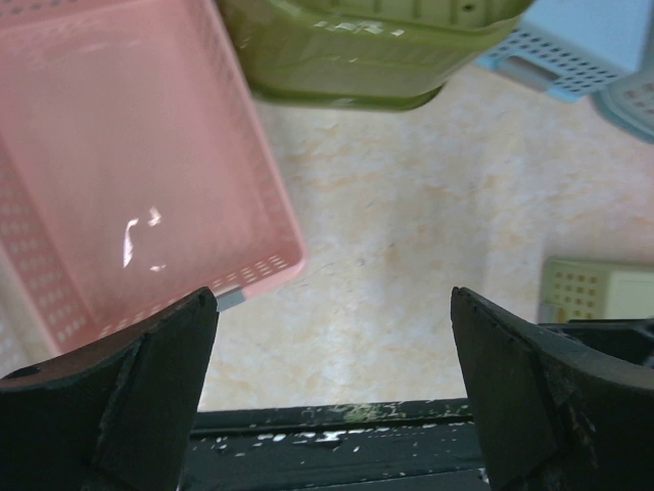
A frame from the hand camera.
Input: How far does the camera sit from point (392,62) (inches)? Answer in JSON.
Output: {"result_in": 13.0}
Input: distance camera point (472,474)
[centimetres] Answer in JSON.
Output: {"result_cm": 51.1}
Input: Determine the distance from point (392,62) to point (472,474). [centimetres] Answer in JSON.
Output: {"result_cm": 49.9}
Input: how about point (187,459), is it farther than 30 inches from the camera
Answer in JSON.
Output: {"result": false}
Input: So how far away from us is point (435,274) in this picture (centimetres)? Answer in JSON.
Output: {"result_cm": 48.3}
